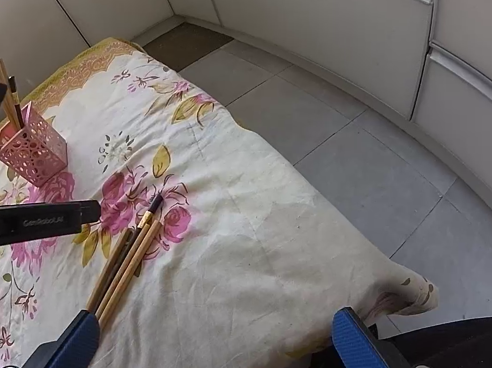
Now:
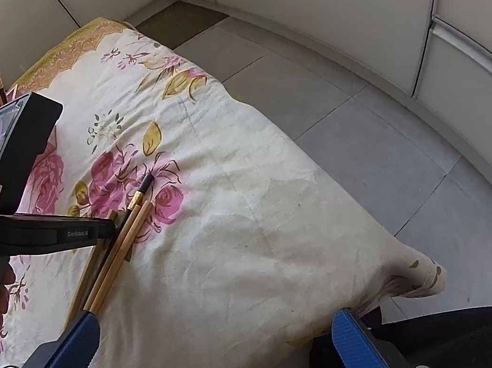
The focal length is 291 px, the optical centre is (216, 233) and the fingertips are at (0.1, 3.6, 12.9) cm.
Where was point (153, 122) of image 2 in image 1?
[162, 146]
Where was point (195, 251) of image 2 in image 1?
[201, 269]
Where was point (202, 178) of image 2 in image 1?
[209, 200]
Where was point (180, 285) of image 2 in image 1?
[187, 299]
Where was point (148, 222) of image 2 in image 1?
[157, 240]
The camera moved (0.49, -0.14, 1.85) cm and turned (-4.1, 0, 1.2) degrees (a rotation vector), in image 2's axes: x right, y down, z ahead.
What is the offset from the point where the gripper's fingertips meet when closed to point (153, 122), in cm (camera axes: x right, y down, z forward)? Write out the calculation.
Same point in image 1: (162, 146)
Lens distortion: small
With the camera's turn undone = (162, 146) rotated by (4.1, 0, -1.2) degrees = (159, 124)
Parallax in x = 159 − 153 = 6 px, too small to triangulate
Depth by eye ≈ 31.1 cm
Right of the camera ≈ -7.2 cm
Down from the camera ≈ -12.7 cm
Offset = (right, down, depth) − fingertips = (-7.2, -12.7, 31.1) − (0.1, 3.6, 12.9) = (-7.3, -16.3, 18.2) cm
Between the fingers? no
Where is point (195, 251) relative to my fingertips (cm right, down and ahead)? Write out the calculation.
Same point in image 1: (201, 269)
Lens distortion: small
With the camera's turn undone = (201, 269) rotated by (4.1, 0, -1.2) degrees = (202, 248)
Parallax in x = 202 − 195 = 7 px, too small to triangulate
Depth by eye ≈ 24.1 cm
Right of the camera = (x − centre x) × depth / focal length = (195 − 216) × 24.1 / 291 = -1.7 cm
Down from the camera = (y − centre y) × depth / focal length = (251 − 233) × 24.1 / 291 = 1.5 cm
Offset = (right, down, depth) − fingertips = (-1.7, 1.5, 24.1) − (0.1, 3.6, 12.9) = (-1.8, -2.1, 11.2) cm
Between the fingers? no
